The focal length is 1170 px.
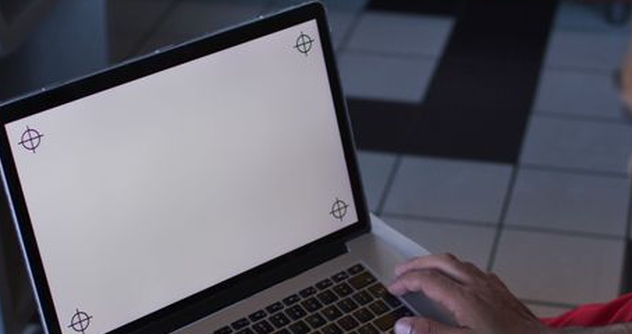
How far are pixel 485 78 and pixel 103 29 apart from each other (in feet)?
3.44

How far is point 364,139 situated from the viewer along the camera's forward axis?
276 cm

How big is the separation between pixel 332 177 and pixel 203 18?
2204 millimetres

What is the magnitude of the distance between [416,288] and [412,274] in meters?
0.01

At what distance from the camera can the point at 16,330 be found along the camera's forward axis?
216 centimetres

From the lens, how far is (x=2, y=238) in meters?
2.20

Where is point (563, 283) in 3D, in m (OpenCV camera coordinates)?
(0.49, 0.23, 2.29)

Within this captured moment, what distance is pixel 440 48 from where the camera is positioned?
3166 millimetres

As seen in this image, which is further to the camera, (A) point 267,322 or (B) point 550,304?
(B) point 550,304

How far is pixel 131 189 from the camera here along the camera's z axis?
114 cm

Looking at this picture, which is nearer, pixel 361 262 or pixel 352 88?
pixel 361 262

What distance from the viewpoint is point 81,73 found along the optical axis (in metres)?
2.45

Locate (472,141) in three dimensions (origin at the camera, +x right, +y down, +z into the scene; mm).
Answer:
(370, -61, 2750)

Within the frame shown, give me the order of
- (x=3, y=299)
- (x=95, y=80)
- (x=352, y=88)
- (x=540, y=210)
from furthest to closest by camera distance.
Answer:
(x=352, y=88), (x=540, y=210), (x=3, y=299), (x=95, y=80)

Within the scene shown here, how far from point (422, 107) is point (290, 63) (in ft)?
5.63

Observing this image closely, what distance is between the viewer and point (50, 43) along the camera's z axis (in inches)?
94.6

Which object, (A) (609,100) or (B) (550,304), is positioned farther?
(A) (609,100)

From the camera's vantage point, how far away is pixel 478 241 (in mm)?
2413

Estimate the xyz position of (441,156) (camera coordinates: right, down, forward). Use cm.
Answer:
(29, -2, 270)

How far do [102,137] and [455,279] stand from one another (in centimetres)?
37

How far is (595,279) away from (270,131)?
127 cm

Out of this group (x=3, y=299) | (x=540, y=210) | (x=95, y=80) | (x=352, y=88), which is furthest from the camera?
(x=352, y=88)

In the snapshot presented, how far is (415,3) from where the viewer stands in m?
3.43
